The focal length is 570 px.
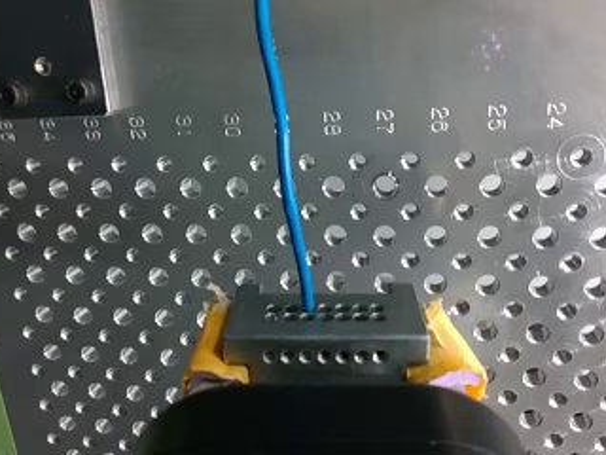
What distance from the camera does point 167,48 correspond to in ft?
0.73

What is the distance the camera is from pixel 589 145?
20.3 centimetres

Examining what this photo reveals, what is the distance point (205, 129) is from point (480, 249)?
11.8 centimetres

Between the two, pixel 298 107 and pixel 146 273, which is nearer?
pixel 298 107

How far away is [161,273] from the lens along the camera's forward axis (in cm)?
25.5

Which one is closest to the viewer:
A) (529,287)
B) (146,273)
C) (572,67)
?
(572,67)

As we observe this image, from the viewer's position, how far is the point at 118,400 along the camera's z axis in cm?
27.8

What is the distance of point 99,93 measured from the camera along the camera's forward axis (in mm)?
228

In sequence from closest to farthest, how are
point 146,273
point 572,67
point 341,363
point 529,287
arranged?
point 341,363, point 572,67, point 529,287, point 146,273

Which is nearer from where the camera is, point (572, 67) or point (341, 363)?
point (341, 363)

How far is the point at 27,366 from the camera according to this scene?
0.28m

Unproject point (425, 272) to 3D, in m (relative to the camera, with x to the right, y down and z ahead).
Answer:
(0.049, 0.018, 0.228)

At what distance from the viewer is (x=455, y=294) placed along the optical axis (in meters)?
0.23

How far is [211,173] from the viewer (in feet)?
0.77

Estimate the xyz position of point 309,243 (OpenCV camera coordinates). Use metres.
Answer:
(0.003, 0.007, 0.235)

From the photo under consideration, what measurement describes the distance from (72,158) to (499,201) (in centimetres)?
17.5

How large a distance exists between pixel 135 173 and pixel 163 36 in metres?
0.06

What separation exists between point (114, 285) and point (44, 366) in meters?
0.06

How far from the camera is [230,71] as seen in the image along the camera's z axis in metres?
0.22

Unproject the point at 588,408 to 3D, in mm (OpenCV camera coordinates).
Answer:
(117, 75, 232)

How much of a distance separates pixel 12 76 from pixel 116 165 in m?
0.05

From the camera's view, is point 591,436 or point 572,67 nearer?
point 572,67

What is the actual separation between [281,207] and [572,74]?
11.7cm
